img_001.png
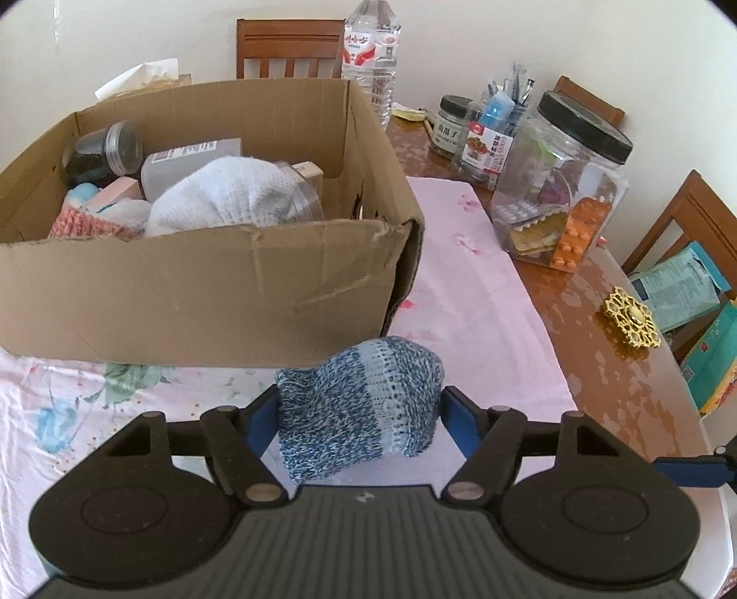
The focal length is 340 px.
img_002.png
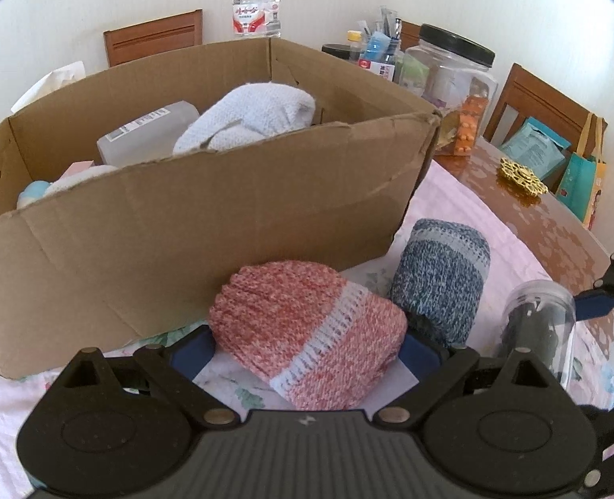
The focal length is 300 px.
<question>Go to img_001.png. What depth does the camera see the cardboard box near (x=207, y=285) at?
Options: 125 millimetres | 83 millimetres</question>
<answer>125 millimetres</answer>
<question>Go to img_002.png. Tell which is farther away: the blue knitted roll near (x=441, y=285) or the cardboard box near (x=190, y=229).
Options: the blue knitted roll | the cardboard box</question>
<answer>the blue knitted roll</answer>
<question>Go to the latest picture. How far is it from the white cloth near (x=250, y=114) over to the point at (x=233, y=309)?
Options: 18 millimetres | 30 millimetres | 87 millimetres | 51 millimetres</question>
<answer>87 millimetres</answer>
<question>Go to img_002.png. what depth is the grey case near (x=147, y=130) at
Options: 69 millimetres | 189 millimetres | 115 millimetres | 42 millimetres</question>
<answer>189 millimetres</answer>
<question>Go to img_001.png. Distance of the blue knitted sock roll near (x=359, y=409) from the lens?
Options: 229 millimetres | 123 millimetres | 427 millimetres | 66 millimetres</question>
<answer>123 millimetres</answer>
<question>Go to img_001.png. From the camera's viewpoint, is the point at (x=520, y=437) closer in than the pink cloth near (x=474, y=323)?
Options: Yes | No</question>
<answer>Yes</answer>
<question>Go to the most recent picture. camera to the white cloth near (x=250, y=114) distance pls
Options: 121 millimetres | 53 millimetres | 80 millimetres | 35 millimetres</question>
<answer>121 millimetres</answer>
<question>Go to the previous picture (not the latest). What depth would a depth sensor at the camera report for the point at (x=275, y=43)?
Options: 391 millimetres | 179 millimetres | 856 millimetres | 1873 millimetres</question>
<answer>856 millimetres</answer>
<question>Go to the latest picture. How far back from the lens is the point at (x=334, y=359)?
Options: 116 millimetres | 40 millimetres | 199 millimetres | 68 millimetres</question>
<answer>116 millimetres</answer>
